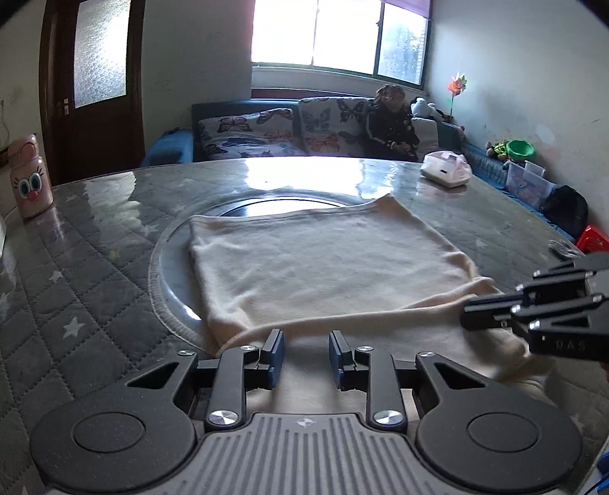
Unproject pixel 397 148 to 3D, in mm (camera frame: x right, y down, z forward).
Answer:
(614, -804, 1728)

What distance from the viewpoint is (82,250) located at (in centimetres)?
26.4

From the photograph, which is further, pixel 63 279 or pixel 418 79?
pixel 418 79

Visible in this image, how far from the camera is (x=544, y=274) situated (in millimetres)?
170

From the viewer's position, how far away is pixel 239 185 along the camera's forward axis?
17.15 inches

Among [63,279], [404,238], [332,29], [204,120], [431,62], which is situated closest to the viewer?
[63,279]

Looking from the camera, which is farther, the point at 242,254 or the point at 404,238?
the point at 404,238

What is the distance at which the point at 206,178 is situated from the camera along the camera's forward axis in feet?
1.505

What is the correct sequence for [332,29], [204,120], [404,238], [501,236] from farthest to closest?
[332,29], [204,120], [501,236], [404,238]

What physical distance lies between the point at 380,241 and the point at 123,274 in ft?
0.932

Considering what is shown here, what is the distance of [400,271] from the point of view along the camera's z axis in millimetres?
279

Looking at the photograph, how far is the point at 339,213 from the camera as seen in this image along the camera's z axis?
375 millimetres

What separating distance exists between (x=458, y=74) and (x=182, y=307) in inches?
126.44

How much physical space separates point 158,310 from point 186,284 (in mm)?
39

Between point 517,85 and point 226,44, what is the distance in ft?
7.720

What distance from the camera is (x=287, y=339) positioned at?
17.2 centimetres

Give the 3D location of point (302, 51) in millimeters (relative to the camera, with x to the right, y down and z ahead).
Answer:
(-41, -2084, 2151)

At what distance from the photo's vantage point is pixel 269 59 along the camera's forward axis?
212.2cm

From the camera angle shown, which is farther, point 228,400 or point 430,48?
point 430,48

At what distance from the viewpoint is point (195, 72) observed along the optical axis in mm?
1469

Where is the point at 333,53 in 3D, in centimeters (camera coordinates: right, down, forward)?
(26.2, -214.3, 222.7)

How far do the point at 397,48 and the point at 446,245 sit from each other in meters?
3.208

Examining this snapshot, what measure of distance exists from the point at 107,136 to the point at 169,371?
2347 millimetres
